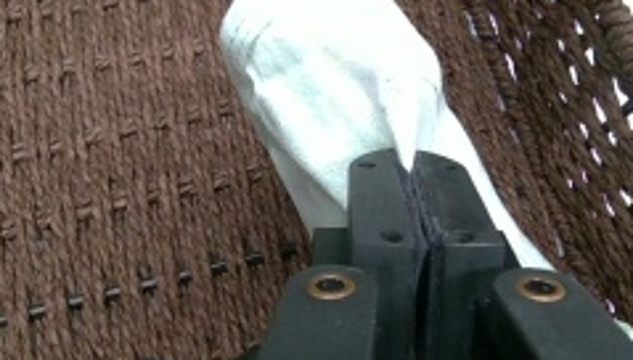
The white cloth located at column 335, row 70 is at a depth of one hundred twenty-seven millimetres.
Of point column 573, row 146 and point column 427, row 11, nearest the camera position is point column 573, row 146.
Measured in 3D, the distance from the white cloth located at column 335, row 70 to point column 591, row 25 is seventy-seven millimetres.
